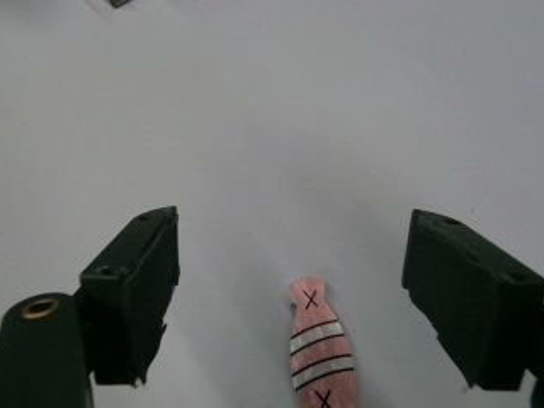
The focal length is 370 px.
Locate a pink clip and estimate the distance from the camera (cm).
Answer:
(322, 349), 14.0 cm

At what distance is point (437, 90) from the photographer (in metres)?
0.210

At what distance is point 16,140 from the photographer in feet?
0.685

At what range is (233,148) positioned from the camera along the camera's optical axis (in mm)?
196

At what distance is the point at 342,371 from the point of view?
136mm

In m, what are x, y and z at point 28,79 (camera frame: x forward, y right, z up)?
(0.238, -0.163, 0.084)

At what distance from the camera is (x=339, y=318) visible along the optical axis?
147 millimetres

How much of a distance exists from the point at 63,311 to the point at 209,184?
125mm

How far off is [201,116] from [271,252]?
9.4 cm

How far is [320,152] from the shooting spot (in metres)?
0.191

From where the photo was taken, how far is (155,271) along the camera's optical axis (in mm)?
79

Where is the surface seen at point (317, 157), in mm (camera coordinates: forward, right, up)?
(189, 23, 24)

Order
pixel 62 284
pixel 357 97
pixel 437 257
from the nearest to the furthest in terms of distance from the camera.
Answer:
pixel 437 257 → pixel 62 284 → pixel 357 97

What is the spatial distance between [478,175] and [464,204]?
0.019 meters

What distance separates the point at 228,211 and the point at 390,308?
8.2 cm

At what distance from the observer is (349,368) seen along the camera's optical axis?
13.7 centimetres

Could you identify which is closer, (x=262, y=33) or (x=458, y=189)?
(x=458, y=189)

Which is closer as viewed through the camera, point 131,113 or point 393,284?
point 393,284
